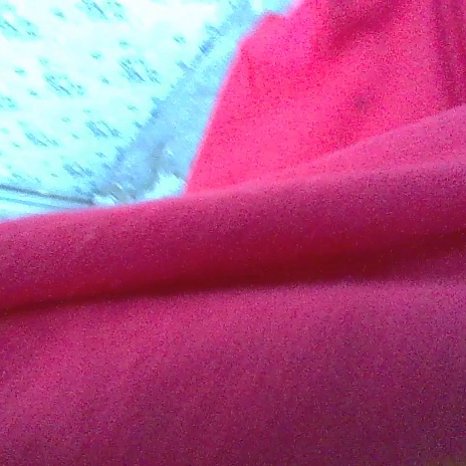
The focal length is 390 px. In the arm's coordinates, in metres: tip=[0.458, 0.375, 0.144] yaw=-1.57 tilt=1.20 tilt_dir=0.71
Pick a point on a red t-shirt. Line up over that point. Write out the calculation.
Red t-shirt: at (91, 308)
Spot straight below the gripper: (460, 380)
Gap right in the picture ≈ 0.022 m (measured in the arm's xy plane; from this camera angle, the point appears left of the landing spot)
Gap up in the picture ≈ 0.013 m
Picture right, in the arm's axes = (cos(yaw), sin(yaw)) = (cos(-1.57), sin(-1.57)) = (0.001, -1.000)
Picture up, in the arm's axes = (-sin(yaw), cos(yaw)) = (1.000, 0.001)
Move = gap right × picture right + gap up × picture up = 0.022 × (0.001, -1.000) + 0.013 × (1.000, 0.001) = (0.013, -0.022) m
New position = tip + move = (0.458, 0.375) + (0.013, -0.022) = (0.471, 0.353) m
Length of the move = √(0.013² + (-0.022)²) = 0.026 m
Lined up before the move (within 0.02 m)? 0.026 ≥ 0.02, so no
